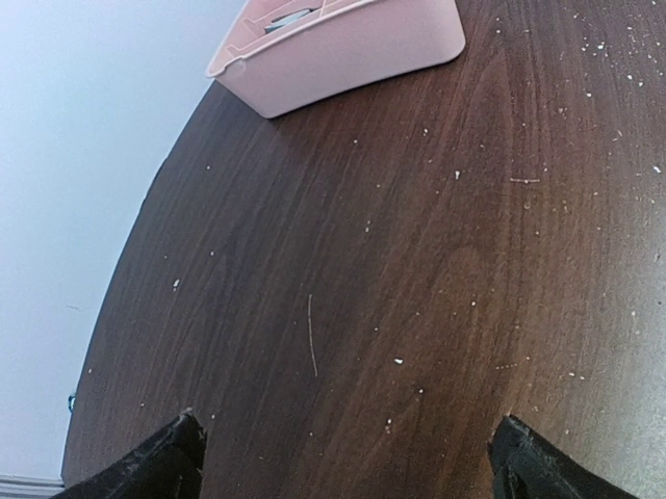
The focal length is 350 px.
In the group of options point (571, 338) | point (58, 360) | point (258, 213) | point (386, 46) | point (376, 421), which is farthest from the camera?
point (58, 360)

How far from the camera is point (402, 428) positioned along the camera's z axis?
172 mm

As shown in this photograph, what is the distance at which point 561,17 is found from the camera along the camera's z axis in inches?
8.45

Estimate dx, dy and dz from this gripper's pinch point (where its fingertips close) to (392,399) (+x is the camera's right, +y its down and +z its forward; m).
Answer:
(0.027, 0.024, 0.088)

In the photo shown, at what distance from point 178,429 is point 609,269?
20.0cm

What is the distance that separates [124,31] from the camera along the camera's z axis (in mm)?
354

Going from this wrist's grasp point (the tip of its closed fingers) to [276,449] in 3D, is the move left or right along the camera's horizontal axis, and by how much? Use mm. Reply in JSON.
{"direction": "left", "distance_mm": 44}

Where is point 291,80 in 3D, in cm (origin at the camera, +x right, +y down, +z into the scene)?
(-4.5, -16.1, 28.5)

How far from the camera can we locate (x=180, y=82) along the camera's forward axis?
1.461ft

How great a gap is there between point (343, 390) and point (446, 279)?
0.289ft

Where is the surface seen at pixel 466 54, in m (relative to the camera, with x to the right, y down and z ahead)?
(0.105, -0.173, 0.248)

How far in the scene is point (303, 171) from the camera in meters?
0.285

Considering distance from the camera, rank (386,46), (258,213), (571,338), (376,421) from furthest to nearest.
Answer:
(258,213), (386,46), (376,421), (571,338)

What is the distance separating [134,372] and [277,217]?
8.84 inches

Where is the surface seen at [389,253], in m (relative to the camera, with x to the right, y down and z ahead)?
(0.030, -0.004, 0.217)

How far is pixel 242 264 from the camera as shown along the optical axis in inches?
10.98

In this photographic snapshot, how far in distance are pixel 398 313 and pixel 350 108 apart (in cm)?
18.8

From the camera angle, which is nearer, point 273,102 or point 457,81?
point 457,81

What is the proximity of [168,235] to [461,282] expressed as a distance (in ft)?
1.042

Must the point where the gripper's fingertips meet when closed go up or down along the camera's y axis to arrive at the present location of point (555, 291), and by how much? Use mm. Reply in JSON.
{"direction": "up", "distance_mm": 36}

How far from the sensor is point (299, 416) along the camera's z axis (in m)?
0.204

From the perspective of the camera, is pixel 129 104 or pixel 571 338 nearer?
pixel 571 338

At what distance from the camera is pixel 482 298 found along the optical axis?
0.585 ft

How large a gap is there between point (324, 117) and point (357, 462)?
0.274m

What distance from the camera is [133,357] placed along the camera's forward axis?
0.318 meters

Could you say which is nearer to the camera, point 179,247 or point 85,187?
point 179,247

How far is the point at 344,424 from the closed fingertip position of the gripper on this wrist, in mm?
104
